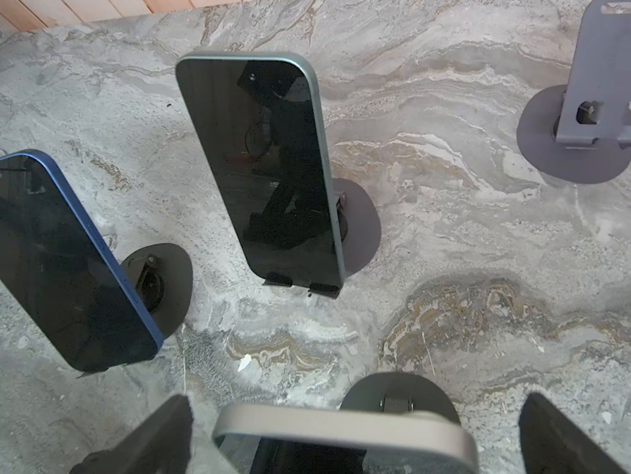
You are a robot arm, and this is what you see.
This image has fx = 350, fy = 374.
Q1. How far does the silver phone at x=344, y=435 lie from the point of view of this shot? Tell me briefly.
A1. I'd estimate 9 centimeters.

